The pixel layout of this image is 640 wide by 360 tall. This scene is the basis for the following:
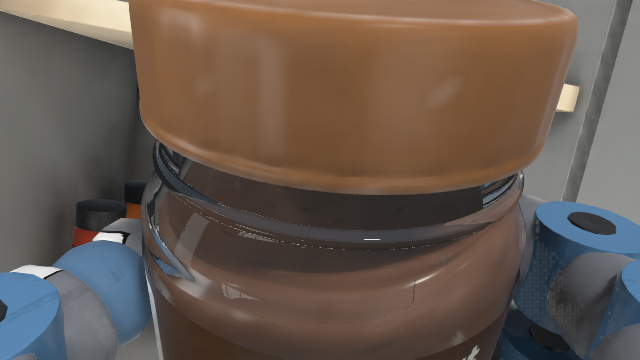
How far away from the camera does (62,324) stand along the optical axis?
2.96 inches

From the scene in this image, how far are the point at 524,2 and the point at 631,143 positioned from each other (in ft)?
0.698

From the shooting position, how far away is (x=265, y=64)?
4.7 cm

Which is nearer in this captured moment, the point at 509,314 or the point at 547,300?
the point at 547,300

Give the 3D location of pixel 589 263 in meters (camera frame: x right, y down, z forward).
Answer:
(0.049, 0.015, 0.079)

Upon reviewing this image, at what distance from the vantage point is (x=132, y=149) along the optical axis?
56.3cm

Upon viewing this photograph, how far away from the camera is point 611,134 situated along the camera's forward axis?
0.256m

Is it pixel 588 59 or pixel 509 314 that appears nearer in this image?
pixel 509 314

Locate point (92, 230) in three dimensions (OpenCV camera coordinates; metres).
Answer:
(-0.203, 0.045, 0.386)

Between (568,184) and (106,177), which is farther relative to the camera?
(106,177)

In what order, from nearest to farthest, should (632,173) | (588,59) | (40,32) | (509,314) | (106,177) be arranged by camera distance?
1. (509,314)
2. (632,173)
3. (588,59)
4. (40,32)
5. (106,177)

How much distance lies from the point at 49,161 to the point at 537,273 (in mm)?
398

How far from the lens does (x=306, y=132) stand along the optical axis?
4.9cm

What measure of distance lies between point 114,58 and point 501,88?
500 millimetres

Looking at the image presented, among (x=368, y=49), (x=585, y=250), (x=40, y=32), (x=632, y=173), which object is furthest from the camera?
(x=40, y=32)

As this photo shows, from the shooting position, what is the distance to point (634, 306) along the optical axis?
65 mm

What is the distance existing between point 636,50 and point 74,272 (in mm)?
295

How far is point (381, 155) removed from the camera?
0.165 ft

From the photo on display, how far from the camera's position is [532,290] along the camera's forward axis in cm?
9.1

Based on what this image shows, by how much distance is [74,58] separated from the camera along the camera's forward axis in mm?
387

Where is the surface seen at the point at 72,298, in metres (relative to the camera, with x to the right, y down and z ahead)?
(-0.045, 0.022, 0.079)

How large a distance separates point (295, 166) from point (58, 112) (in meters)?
0.397
